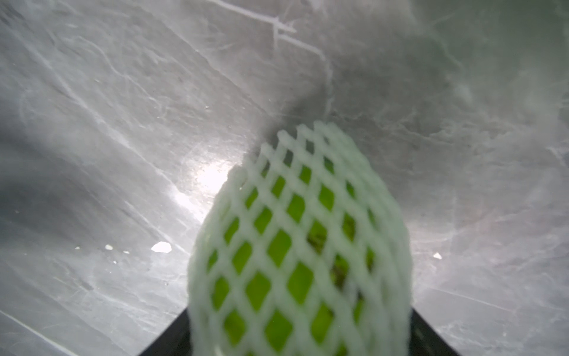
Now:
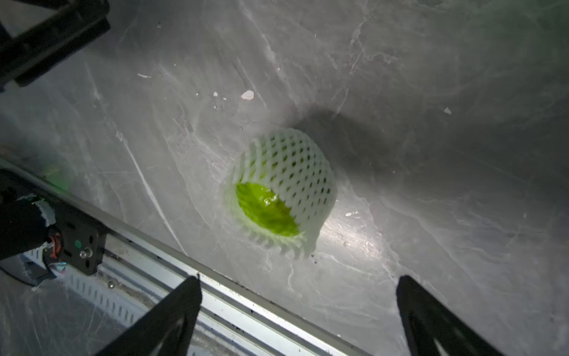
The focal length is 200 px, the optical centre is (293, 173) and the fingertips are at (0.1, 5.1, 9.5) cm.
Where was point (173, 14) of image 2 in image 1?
out of view
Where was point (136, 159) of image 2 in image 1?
[20, 320]
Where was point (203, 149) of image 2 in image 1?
[118, 305]
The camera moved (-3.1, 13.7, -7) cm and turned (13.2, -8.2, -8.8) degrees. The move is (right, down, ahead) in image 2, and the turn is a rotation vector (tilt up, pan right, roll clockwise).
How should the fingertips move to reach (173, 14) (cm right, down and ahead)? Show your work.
Match in image 1: out of view, so can't triangulate
Depth ≈ 20.6 cm
Right of the camera ≈ -12.5 cm
Down from the camera ≈ -15.3 cm
From the fingertips = (right, down, depth) - fingertips = (-12.5, -15.3, 20.6) - (0.1, 5.1, 9.5) = (-12.6, -20.4, 11.1) cm
Between the fingers? no
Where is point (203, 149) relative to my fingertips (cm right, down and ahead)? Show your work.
Match in image 1: (118, 305)
Lens distortion: small
Without the rotation = (118, 305) rotated by (-13.2, 8.2, 8.8) degrees = (117, 330)
Disparity in y = 330 - 149 = 181 px
Pixels from centre = 330 - 173 = 157 px
Depth = (focal length × move down - pixels from centre × move ahead) / disparity = (200 × 13.7 - 157 × (-7)) / 181 = (2740 - (-1099)) / 181 = 3839 / 181 = 21.2 cm
Right of the camera ≈ -9.7 cm
Down from the camera ≈ -2.4 cm
From the fingertips = (right, down, depth) - fingertips = (-9.7, -2.4, 21.2) - (0.1, 5.1, 9.5) = (-9.8, -7.5, 11.7) cm
Between the fingers? no
